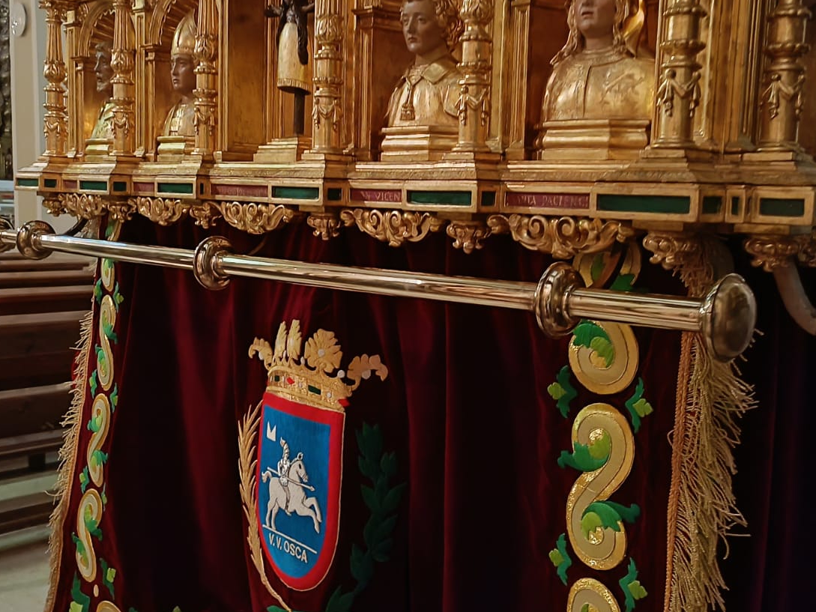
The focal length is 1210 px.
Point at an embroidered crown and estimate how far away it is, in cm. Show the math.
Pixel: (314, 367)
Opposite edges: (249, 351), (384, 379)
Size in the image = √((384 - 249)² + (379 - 351)²) = 138 px
True size ≈ 25.1 cm
Distance = focal length × true size / size in the image = 1210 × 25.1 / 138 = 220.1 cm
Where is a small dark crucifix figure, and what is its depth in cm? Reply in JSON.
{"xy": [294, 46], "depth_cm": 228.3}
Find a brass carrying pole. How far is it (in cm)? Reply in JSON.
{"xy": [542, 295], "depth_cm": 168.4}
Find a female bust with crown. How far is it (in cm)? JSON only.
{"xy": [600, 58], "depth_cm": 190.6}
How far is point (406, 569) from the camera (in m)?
2.229
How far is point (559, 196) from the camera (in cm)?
183.9
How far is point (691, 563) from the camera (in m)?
1.811
